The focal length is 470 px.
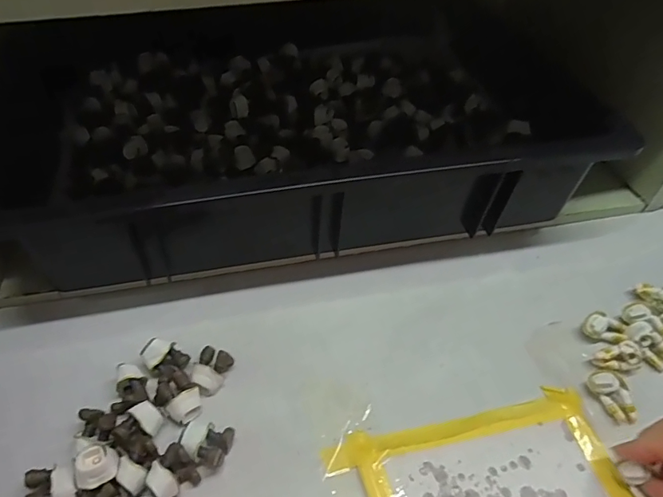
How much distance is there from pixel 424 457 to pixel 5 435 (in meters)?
0.262

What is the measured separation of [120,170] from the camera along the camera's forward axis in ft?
1.303

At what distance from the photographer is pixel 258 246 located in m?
0.406

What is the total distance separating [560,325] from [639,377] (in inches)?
2.23

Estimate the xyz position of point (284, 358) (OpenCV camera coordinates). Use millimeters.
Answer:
(-34, 77, 329)

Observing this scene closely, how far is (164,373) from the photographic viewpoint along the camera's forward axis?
1.000ft

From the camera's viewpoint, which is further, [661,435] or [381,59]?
[381,59]

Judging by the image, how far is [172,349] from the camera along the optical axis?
31.4 centimetres

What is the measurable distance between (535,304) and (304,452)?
0.213 m

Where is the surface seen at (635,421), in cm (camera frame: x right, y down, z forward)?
(19.0, 10.9, 31.7)

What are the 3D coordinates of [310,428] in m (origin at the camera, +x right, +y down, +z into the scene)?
(-0.014, 0.116, 0.303)

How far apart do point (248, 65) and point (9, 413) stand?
0.378 m

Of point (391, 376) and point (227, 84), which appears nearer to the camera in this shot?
point (391, 376)

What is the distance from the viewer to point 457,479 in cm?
28.7

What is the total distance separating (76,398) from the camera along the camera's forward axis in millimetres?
299

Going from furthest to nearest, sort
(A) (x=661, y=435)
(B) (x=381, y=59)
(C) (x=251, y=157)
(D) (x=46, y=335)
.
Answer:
(B) (x=381, y=59) → (C) (x=251, y=157) → (D) (x=46, y=335) → (A) (x=661, y=435)

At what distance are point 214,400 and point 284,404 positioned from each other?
0.046 meters

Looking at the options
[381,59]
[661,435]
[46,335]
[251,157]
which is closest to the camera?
[661,435]

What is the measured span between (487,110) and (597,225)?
0.462 ft

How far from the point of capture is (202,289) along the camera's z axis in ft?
1.194

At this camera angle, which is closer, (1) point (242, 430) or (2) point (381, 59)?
(1) point (242, 430)

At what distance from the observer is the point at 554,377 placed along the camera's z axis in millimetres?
340

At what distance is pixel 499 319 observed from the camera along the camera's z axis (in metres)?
0.367
